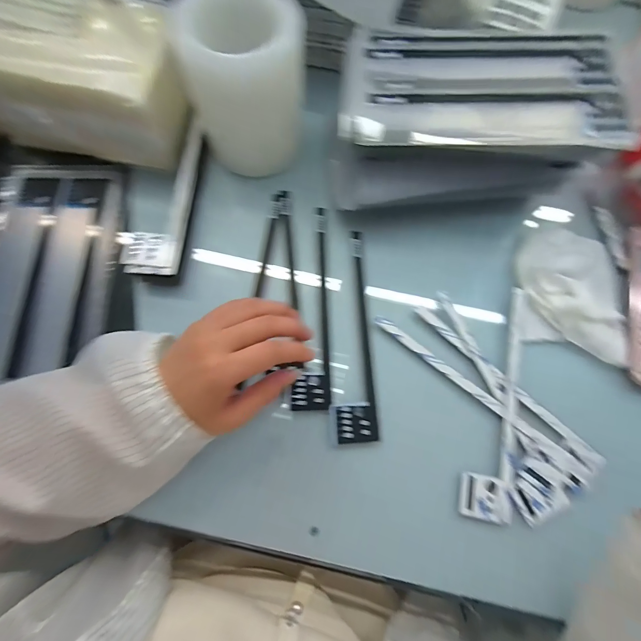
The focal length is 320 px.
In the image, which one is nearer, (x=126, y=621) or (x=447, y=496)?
(x=126, y=621)

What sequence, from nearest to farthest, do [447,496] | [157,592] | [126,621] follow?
1. [126,621]
2. [157,592]
3. [447,496]

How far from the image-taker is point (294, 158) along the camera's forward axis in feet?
1.218

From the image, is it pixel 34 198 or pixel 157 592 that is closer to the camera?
pixel 157 592

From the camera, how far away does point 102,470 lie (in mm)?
227

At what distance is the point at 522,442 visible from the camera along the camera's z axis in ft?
1.011

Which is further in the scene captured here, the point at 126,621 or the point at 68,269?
the point at 68,269

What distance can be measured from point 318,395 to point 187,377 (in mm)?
133

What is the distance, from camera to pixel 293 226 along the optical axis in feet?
1.199

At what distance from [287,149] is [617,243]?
1.271 feet

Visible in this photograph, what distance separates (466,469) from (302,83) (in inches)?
16.04

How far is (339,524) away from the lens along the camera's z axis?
303 millimetres

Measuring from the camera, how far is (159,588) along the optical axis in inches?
9.93

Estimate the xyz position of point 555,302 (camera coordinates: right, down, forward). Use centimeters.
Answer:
(24.1, -1.9, 33.2)

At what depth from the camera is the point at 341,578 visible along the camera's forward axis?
1.107 feet

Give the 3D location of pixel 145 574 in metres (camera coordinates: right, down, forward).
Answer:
(-0.140, 0.203, 0.259)

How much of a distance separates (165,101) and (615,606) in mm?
543

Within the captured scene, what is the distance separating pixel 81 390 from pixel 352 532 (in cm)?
26.3

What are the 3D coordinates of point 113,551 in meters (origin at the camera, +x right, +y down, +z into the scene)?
(-0.192, 0.214, 0.299)

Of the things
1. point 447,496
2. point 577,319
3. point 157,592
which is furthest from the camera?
point 577,319

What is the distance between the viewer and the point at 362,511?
30.5 centimetres

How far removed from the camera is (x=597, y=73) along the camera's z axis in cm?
29.0

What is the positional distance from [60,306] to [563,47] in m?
0.546
